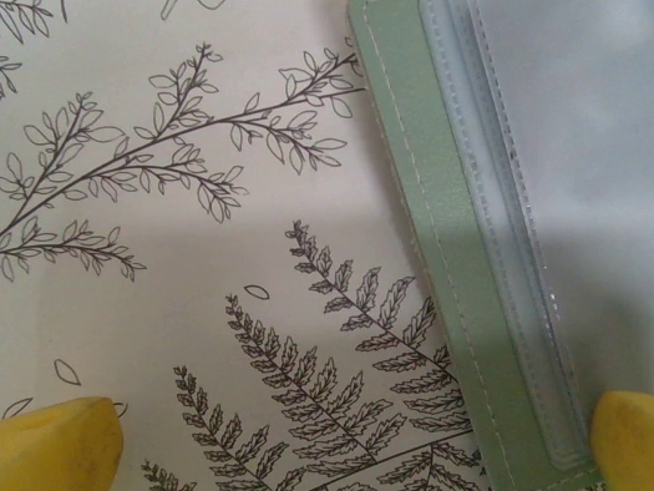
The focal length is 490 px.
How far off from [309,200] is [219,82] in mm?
30

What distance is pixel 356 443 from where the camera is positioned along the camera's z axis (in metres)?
0.099

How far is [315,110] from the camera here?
97 mm

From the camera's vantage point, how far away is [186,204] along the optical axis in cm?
9.9

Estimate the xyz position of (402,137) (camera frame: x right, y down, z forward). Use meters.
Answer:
(0.014, -0.020, 0.088)

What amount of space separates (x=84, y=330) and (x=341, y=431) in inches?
2.23

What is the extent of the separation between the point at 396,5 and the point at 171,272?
6.7 cm

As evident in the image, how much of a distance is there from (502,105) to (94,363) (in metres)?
0.095

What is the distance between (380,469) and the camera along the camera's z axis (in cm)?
9.9

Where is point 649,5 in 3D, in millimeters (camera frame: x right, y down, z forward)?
(60, -44, 86)

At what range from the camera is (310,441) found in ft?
0.326

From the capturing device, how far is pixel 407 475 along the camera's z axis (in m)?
0.098

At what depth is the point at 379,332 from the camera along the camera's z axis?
9.8cm

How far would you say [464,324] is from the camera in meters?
0.089
